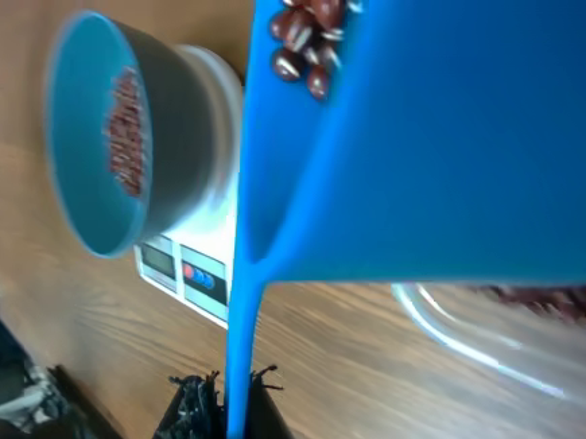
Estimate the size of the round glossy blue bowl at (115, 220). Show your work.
Actual size ≈ 13.5 cm
Edges: (128, 27), (128, 248)
Apparent size = 248 - 27 = 221 px
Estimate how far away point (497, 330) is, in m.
0.22
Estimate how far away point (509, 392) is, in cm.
22.0
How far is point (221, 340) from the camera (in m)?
0.40
